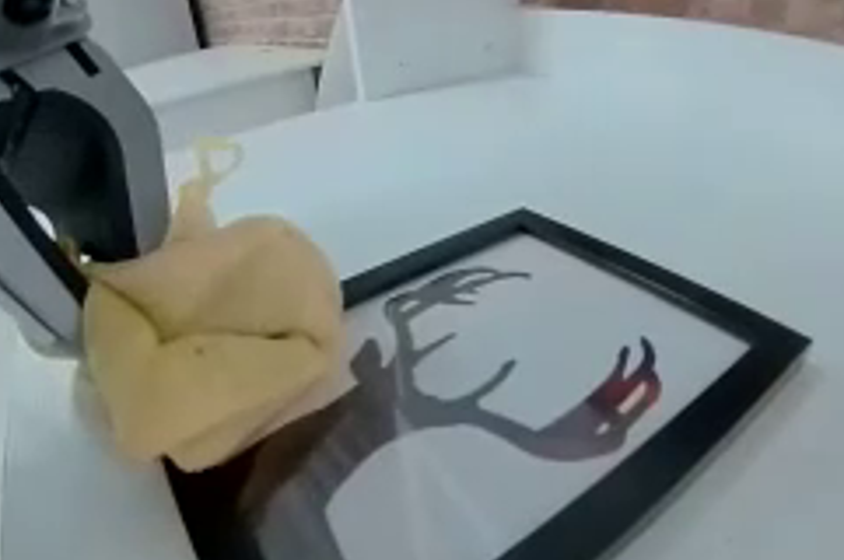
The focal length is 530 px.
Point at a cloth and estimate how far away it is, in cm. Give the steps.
Location: (215, 330)
Endpoints: (107, 433), (308, 238)
Span in pixels = √((308 - 107)² + (433 - 238)²) = 280 px
Actual span ≈ 9.1 cm
Distance from the camera = focal length × actual span / span in pixels = 530 × 9.1 / 280 = 17.2 cm
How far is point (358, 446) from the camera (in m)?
0.165
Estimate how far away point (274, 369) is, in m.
0.162
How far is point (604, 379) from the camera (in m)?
0.174
